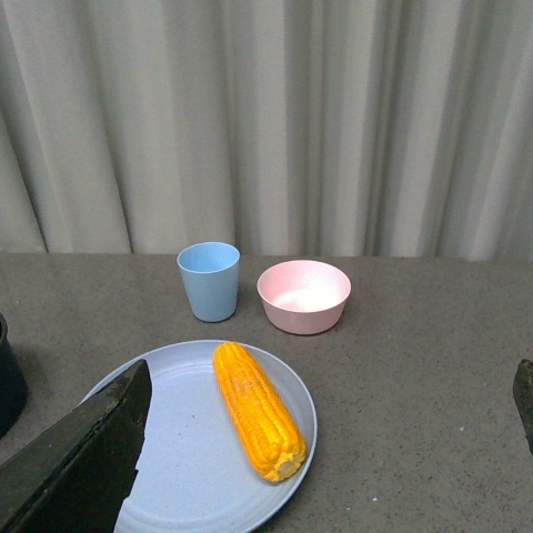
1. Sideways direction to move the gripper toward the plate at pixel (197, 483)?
left
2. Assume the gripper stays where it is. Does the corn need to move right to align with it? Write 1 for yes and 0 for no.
1
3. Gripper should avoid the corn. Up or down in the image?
up
